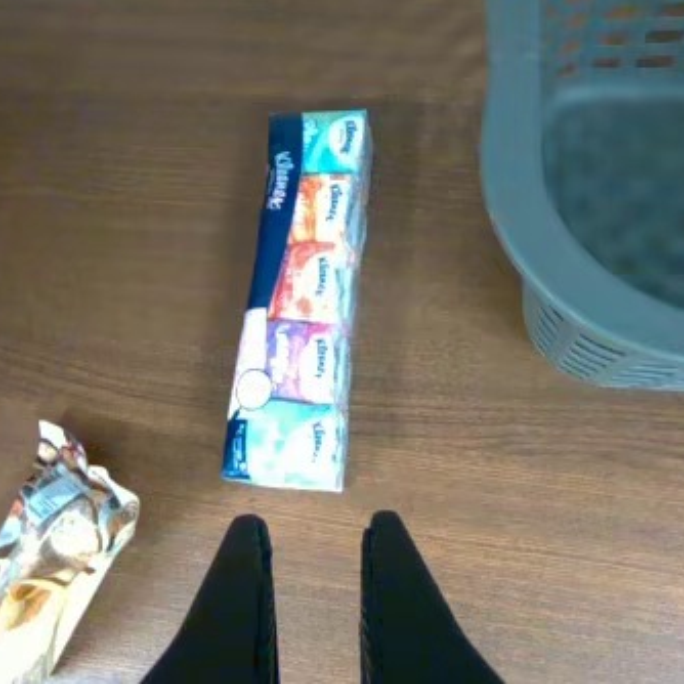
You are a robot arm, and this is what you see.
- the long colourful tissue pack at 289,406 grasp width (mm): 71
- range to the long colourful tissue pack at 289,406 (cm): 43
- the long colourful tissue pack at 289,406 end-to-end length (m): 0.26
